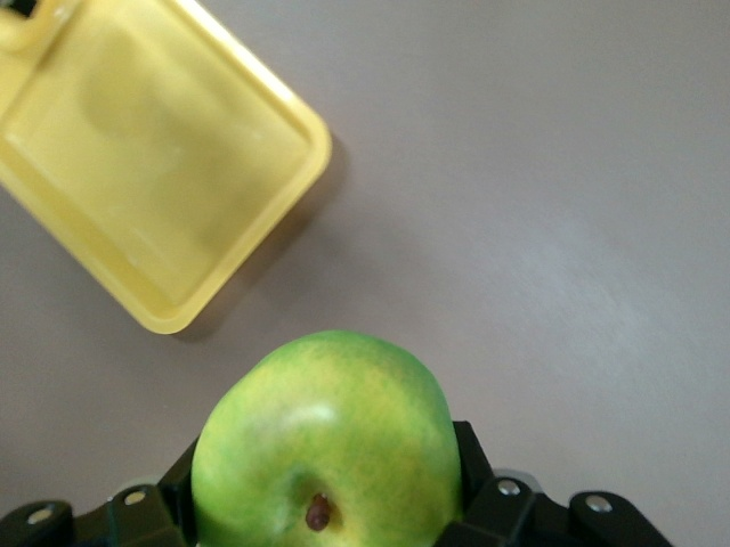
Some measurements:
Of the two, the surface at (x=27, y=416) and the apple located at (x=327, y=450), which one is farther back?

The surface at (x=27, y=416) is further.

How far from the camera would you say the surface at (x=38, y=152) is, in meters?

Roughly 0.46m.

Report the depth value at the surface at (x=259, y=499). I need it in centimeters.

About 11cm from the camera.

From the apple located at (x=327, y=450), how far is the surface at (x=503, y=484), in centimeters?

The distance is about 4cm.

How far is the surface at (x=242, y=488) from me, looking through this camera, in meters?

Depth: 0.11m.

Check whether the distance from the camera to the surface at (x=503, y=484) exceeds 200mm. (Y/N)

N

